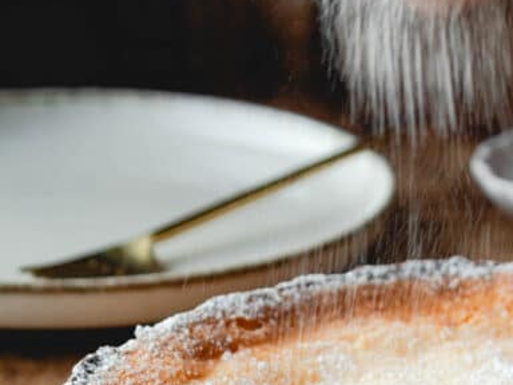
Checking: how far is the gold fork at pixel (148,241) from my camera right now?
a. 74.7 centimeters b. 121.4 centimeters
a.

